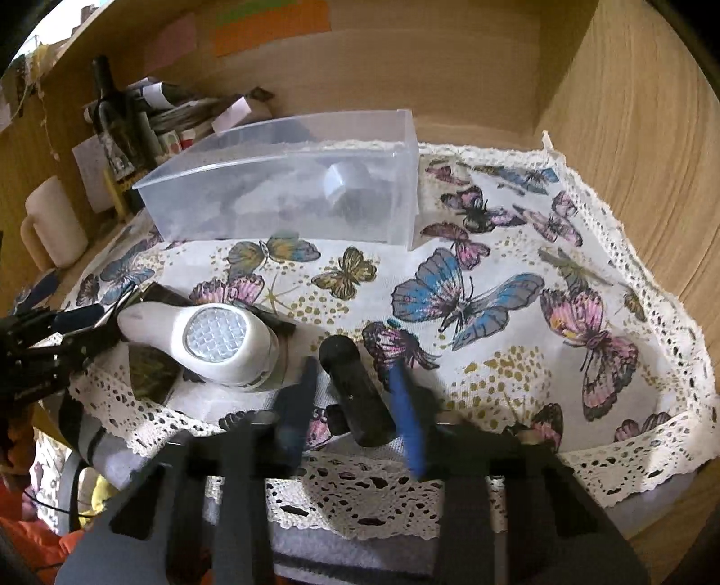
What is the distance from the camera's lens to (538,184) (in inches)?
10.38

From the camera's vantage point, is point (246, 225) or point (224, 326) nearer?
point (224, 326)

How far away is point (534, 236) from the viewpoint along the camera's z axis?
19.8 cm

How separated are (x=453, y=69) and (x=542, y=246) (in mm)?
308

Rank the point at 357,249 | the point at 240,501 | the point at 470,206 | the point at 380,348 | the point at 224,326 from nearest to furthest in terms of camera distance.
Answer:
the point at 240,501 < the point at 224,326 < the point at 380,348 < the point at 357,249 < the point at 470,206

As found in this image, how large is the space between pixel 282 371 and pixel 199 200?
16.4 centimetres

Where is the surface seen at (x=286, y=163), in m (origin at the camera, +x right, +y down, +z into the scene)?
(-0.044, -0.089, 0.165)

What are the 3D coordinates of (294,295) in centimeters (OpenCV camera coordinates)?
(-3.8, -0.2, 17.5)

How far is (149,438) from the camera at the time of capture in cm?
10.7

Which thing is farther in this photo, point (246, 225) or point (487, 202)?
point (487, 202)

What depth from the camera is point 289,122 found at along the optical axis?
10.82 inches

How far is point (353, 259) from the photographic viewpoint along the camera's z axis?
0.193m

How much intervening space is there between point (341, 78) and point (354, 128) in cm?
14.7

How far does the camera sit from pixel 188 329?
4.72 inches

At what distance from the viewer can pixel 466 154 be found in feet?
1.028

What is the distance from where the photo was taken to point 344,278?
182 mm

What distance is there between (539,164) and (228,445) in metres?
0.417

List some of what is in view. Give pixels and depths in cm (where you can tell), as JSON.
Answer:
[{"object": "black cylinder", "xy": [356, 392], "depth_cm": 10.7}, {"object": "cream mug", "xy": [52, 225]}]
